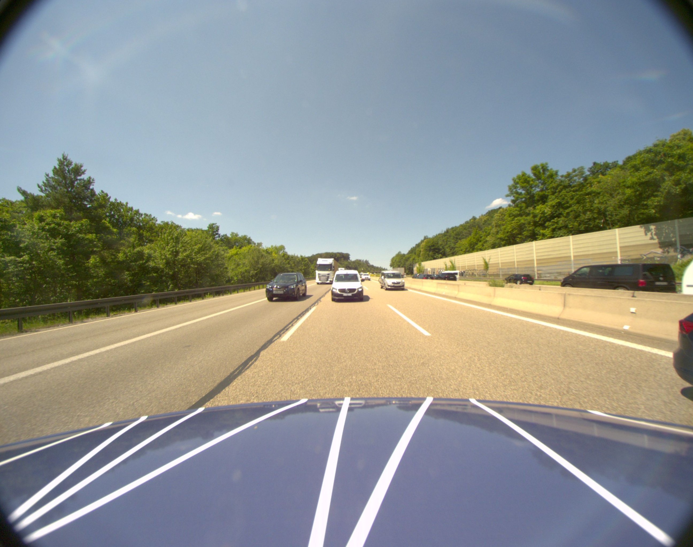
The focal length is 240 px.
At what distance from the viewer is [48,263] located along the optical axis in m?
13.1

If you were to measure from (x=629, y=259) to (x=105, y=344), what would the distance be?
4326cm

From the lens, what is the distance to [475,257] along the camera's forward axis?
2022 inches

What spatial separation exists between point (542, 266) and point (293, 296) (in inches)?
1444

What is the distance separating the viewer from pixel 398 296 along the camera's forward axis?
16777mm

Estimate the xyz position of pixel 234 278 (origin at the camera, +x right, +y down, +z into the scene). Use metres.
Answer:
(-18.08, 0.32, 38.83)

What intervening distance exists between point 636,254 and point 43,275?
169 ft

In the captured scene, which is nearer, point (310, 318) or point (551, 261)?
point (310, 318)

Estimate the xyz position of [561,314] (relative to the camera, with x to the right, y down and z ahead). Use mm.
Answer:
(6442, 1153, 7338)

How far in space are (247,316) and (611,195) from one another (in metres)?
49.8

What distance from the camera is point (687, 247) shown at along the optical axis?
23868 millimetres

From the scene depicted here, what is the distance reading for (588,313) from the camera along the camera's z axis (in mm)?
6595

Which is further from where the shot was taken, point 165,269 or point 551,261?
point 551,261

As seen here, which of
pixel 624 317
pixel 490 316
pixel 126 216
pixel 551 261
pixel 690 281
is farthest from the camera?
pixel 126 216

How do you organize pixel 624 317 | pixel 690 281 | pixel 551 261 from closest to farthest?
1. pixel 624 317
2. pixel 690 281
3. pixel 551 261

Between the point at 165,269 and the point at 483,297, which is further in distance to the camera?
the point at 165,269

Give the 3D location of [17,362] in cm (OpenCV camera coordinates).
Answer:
(-679, 178, 500)

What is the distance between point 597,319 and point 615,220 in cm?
4240

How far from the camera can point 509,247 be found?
4054 cm

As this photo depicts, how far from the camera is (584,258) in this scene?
3046 centimetres

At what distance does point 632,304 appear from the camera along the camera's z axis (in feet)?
10.3

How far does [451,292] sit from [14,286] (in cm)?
2446

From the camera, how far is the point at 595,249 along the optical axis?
2951cm
